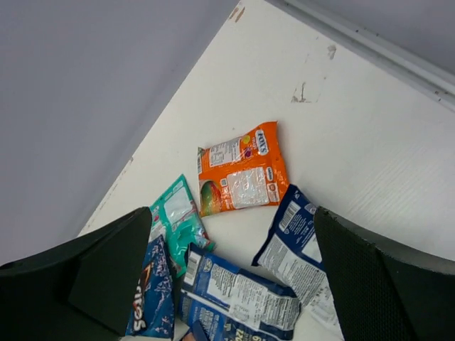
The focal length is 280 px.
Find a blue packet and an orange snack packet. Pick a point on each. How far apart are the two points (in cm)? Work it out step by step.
Blue packet: pixel (152, 312), depth ≈ 47.8 cm
Orange snack packet: pixel (242, 170), depth ≈ 44.5 cm
Gap in the image plane ≈ 28.9 cm
Depth gap = 47.8 − 44.5 = 3.3 cm
Straight-line distance = √(gap in the image plane² + depth gap²) = √(28.9² + 3.3²) = 29.1 cm
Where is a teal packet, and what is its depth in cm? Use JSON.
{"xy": [175, 220], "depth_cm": 52.1}
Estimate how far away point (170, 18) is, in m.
0.537
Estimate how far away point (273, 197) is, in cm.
42.2
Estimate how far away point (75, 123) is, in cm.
58.1
